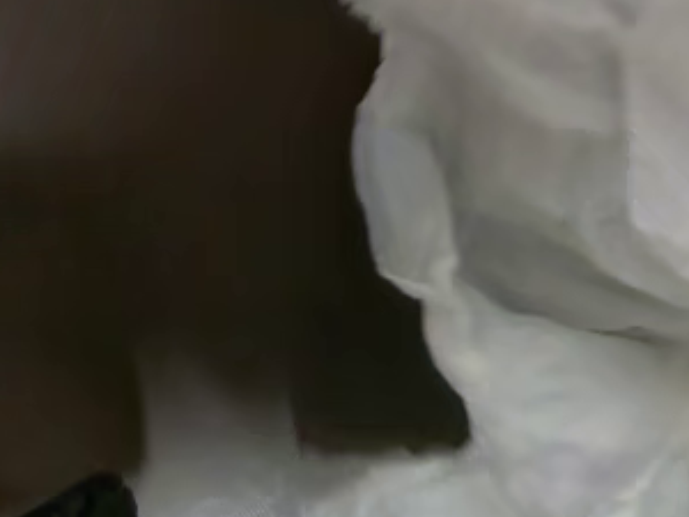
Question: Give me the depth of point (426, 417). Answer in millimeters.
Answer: 117 millimeters

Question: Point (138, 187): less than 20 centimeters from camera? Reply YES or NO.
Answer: YES

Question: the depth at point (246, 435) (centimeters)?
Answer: 11.3 centimeters

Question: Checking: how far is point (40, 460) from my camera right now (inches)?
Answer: 4.2 inches

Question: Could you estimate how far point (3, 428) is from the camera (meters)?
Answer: 0.106 meters

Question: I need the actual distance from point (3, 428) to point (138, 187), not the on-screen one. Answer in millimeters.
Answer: 37 millimeters

